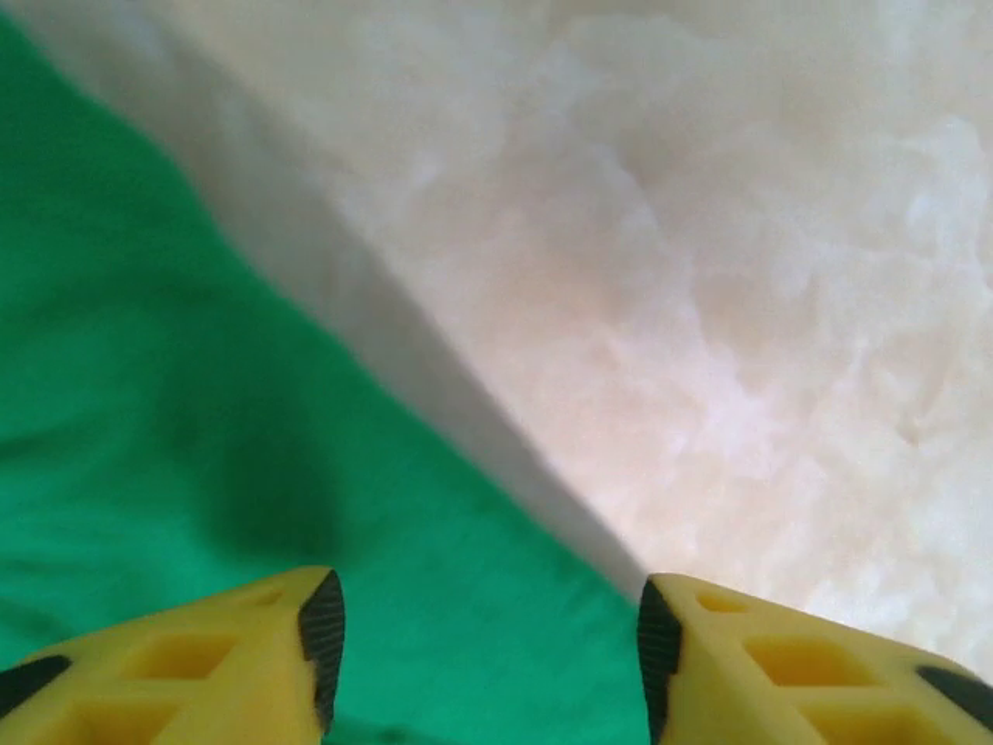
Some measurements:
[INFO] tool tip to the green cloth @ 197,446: 6 cm
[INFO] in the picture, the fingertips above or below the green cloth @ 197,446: below
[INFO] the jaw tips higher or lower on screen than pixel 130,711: higher
